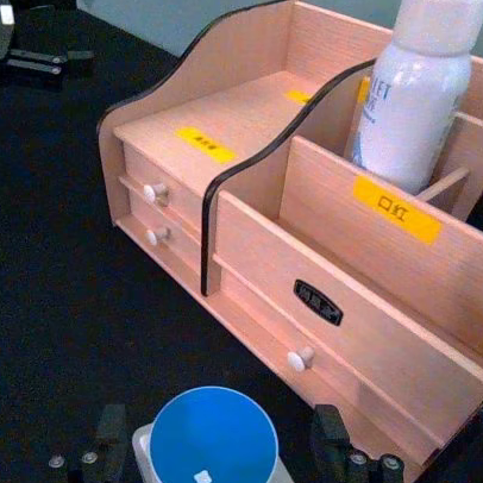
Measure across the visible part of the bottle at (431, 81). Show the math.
Real size ≈ 4.3 cm
Edges: (377, 59), (463, 94)
Size in the image = √((463 − 377)² + (94 − 59)²) = 93 px
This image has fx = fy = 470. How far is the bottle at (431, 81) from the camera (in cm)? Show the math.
Distance from the camera = focal length × real size / size in the image = 470 × 4.3 / 93 = 21.7 cm
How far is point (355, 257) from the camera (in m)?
0.280
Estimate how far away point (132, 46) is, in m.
0.674
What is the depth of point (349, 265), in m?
0.286
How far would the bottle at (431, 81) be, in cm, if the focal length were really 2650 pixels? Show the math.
Distance from the camera = focal length × real size / size in the image = 2650 × 4.3 / 93 = 122.5 cm
